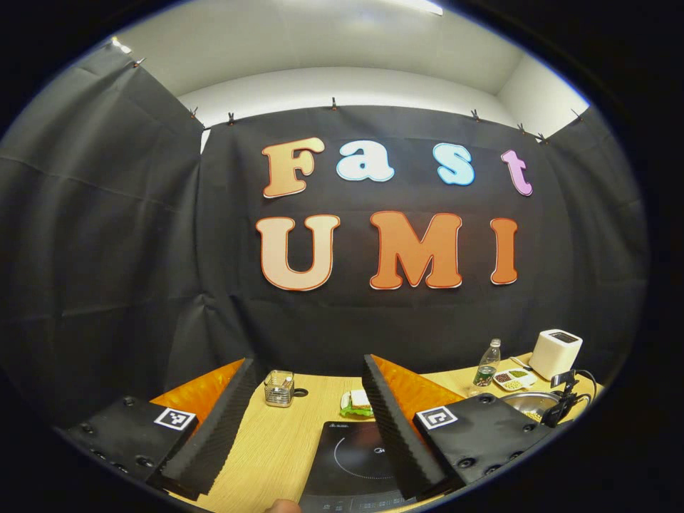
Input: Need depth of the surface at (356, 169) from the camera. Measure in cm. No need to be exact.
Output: 86
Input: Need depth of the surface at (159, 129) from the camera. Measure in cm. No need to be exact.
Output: 52
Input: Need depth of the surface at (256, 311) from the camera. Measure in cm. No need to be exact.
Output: 83
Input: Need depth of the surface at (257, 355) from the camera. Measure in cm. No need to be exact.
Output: 83
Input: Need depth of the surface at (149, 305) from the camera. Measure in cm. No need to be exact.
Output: 52
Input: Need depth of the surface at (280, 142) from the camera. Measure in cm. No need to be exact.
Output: 89
